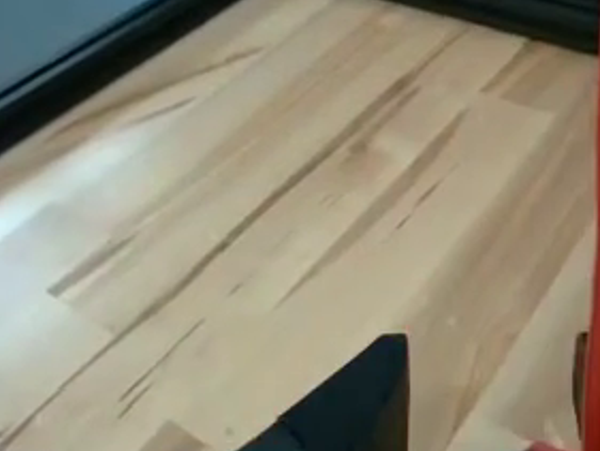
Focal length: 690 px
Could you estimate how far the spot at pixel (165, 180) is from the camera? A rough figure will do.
Measured from the camera, the spot at pixel (165, 180) is 0.34m away.
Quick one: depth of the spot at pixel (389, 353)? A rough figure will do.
From where the picture was taken, the spot at pixel (389, 353) is about 0.09m away.
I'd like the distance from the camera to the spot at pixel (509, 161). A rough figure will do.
In this image, the depth of the spot at pixel (509, 161) is roughly 0.31m.
